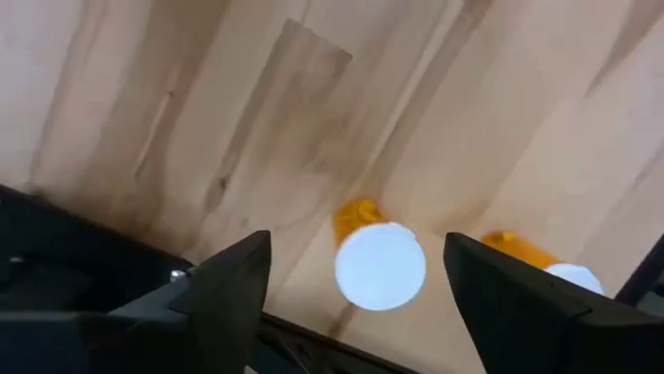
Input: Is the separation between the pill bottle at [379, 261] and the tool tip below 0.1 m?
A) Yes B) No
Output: A
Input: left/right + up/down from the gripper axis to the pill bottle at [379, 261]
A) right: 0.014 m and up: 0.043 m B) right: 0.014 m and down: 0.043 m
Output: B
